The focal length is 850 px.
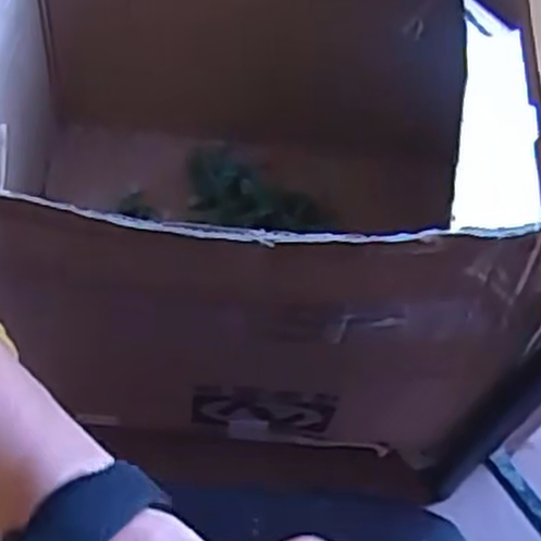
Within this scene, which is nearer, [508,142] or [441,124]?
[508,142]

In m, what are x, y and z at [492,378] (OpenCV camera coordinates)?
(0.210, 0.101, 0.846)

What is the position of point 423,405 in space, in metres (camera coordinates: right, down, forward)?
(0.152, 0.134, 0.886)

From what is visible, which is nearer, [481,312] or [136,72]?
[481,312]

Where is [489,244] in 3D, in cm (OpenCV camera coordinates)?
(16.6, -2.1, 66.6)

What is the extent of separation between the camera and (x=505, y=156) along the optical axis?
96.8cm

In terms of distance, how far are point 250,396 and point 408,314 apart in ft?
0.747

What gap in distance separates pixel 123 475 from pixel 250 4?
930 millimetres

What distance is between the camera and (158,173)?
4.123ft

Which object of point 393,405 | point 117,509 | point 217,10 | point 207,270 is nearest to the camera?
point 117,509

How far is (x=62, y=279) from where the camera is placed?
73.5 centimetres

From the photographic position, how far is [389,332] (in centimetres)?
75.4

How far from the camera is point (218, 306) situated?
2.371 feet

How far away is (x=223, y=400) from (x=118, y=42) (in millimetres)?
588

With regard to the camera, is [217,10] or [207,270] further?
[217,10]

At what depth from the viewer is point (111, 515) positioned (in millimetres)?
297

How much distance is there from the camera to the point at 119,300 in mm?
758

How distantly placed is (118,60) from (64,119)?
142 mm

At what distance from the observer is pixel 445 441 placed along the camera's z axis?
0.923m

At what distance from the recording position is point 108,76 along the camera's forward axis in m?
1.252

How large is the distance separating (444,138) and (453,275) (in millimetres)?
635

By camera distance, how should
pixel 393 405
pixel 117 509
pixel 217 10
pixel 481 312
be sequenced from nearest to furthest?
pixel 117 509 → pixel 481 312 → pixel 393 405 → pixel 217 10

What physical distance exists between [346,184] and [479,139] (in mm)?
482
